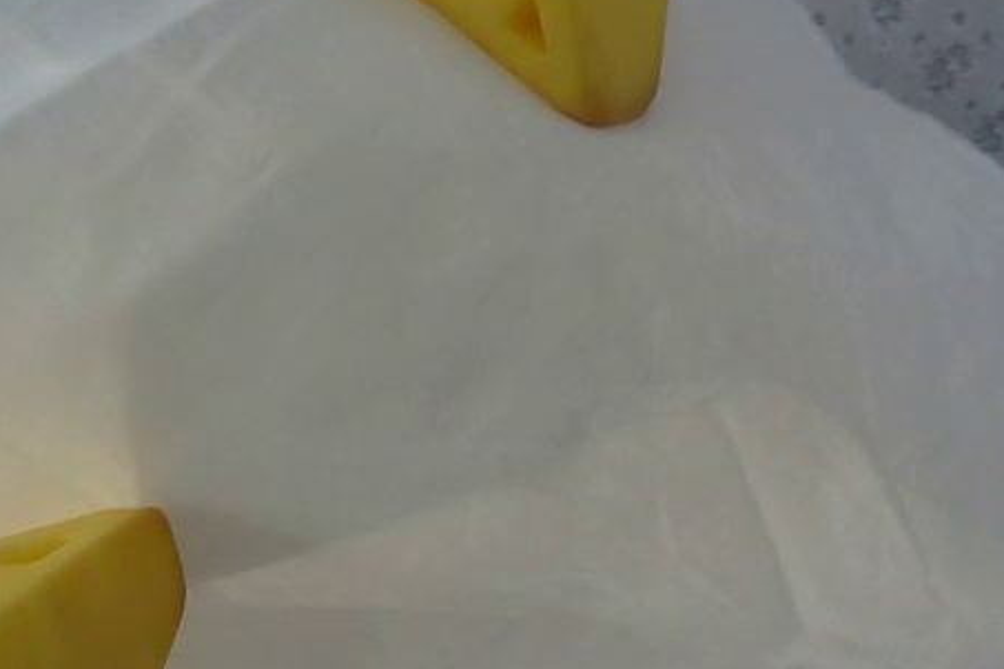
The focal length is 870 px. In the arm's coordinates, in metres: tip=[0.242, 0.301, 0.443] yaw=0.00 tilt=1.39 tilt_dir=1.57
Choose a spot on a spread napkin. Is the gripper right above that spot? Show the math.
Spread napkin: pixel (552, 351)
Spot straight below the gripper: (609, 545)
Offset right in the image: about -0.006 m
Offset up in the image: about 0.009 m
Image right, in the arm's axes = (cos(yaw), sin(yaw)) = (cos(0.00), sin(0.00)) = (1.000, 0.000)
Image up, in the arm's axes = (-sin(yaw), cos(yaw)) = (0.000, 1.000)
Move = offset right * image right + offset up * image up = -0.006 * (1.000, 0.000) + 0.009 * (0.000, 1.000) = (-0.006, 0.009) m
New position = tip + move = (0.242, 0.301) + (-0.006, 0.009) = (0.236, 0.310) m
Length of the move = sqrt((-0.006)^2 + 0.009^2) = 0.011 m
Lined up (within 0.02 m)? 0.011 < 0.02, so yes
